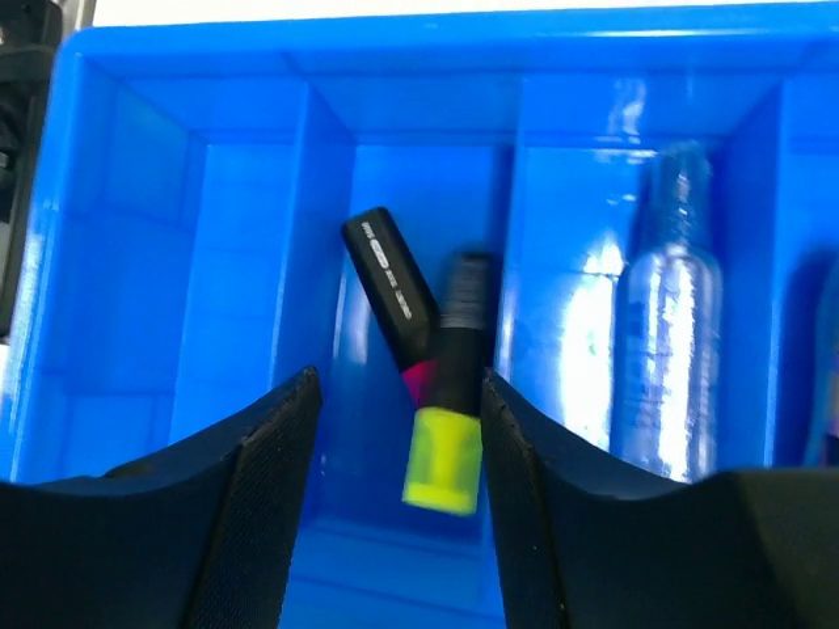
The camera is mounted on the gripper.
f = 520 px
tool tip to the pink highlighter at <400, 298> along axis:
6.6 cm
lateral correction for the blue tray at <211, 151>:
10.3 cm to the left
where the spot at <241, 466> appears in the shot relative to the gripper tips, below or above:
below
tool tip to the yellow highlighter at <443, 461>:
5.6 cm
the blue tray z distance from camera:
26.6 cm
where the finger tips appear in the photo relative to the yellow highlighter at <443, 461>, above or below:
above
